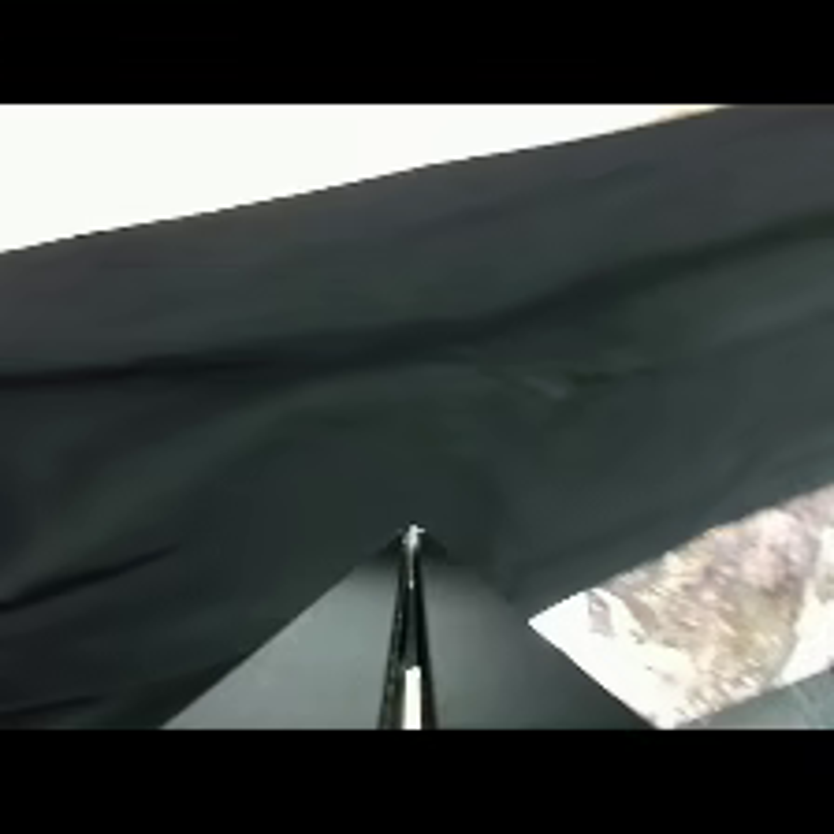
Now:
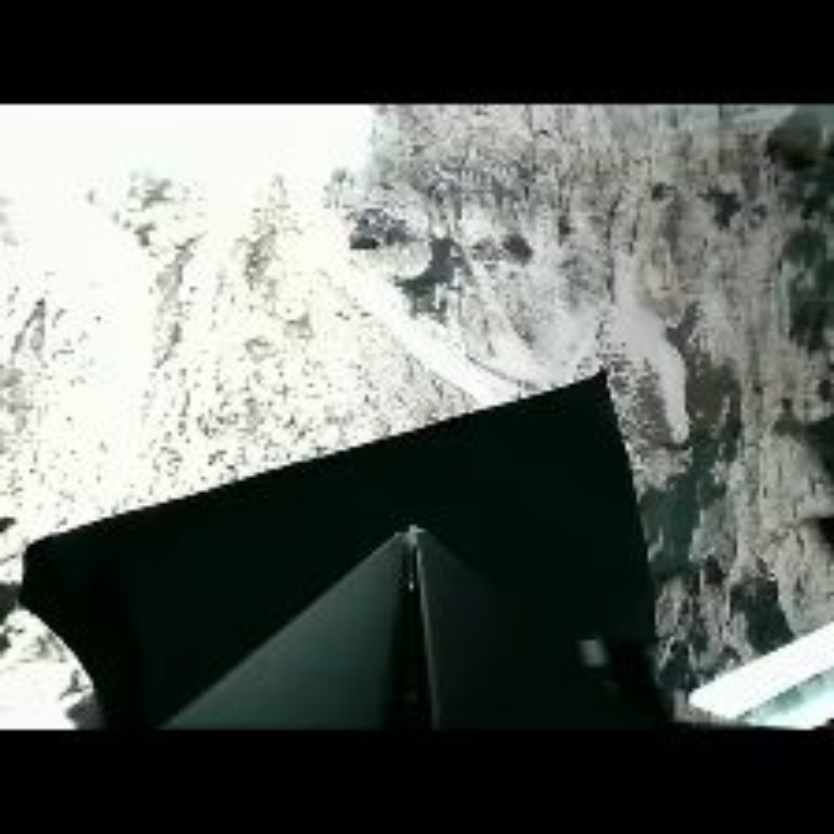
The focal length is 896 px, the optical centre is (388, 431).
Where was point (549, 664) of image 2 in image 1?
on the gripper
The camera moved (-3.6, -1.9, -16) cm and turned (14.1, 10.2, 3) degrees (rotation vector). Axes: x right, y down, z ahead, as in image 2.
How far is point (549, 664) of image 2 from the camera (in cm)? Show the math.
In image 1: it moves with the camera, so can't triangulate
Depth by eye: about 12.3 cm
